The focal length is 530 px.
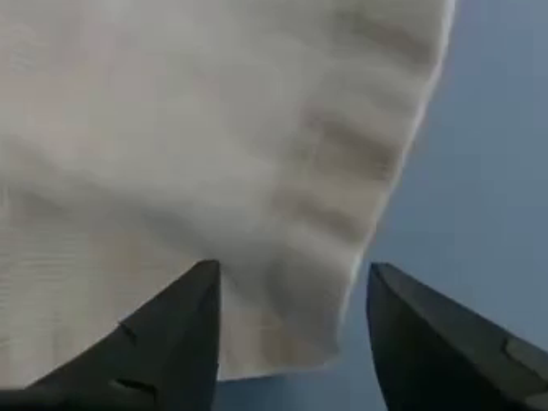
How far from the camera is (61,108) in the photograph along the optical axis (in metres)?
0.151

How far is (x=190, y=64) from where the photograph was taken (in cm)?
16.7

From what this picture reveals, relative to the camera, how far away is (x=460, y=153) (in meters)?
0.216

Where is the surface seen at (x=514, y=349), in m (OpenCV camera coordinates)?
(0.032, 0.019, 0.072)

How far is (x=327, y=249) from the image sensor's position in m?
0.152

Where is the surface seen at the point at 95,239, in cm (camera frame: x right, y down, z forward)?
(-4.8, 0.9, 14.2)

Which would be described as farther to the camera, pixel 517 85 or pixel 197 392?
pixel 517 85

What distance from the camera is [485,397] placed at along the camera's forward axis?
0.065 m

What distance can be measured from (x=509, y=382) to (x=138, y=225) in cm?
10.6

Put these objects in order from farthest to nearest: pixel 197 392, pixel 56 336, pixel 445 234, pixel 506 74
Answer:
pixel 506 74, pixel 445 234, pixel 56 336, pixel 197 392

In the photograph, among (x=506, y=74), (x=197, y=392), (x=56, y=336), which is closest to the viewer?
(x=197, y=392)

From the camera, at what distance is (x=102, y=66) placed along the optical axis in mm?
159

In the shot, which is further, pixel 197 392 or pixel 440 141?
pixel 440 141

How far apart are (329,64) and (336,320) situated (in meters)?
0.077

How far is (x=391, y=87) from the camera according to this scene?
16.2cm

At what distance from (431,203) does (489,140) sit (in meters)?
0.058

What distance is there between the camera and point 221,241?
14.8 centimetres

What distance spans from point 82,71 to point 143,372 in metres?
0.121

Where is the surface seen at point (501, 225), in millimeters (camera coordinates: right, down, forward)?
(86, 7, 206)

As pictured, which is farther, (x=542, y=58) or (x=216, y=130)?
(x=542, y=58)

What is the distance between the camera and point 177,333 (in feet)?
0.235

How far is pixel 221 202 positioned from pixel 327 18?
68 mm

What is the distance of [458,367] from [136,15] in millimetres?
145
